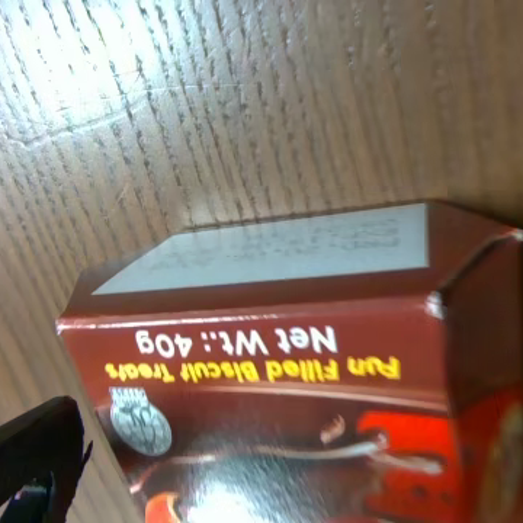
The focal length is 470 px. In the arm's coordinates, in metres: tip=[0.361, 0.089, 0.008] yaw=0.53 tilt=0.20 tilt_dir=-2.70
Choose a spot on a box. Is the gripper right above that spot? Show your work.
Box: pixel (297, 346)
Going straight down, the gripper lands at: (302, 432)
Offset right in the picture ≈ 0.003 m
Offset up in the picture ≈ 0.032 m
Picture right, in the arm's axes = (cos(yaw), sin(yaw)) = (cos(0.53), sin(0.53)) = (0.863, 0.506)
Picture up, in the arm's axes = (-sin(yaw), cos(yaw)) = (-0.506, 0.863)
Move = offset right * picture right + offset up * picture up = 0.003 * (0.863, 0.506) + 0.032 * (-0.506, 0.863) = (-0.014, 0.029) m
New position = tip + move = (0.361, 0.089) + (-0.014, 0.029) = (0.347, 0.118) m
Distance to move = sqrt((-0.014)^2 + 0.029^2) = 0.032 m
Lined up (within 0.02 m)? 0.032 >= 0.02, so no
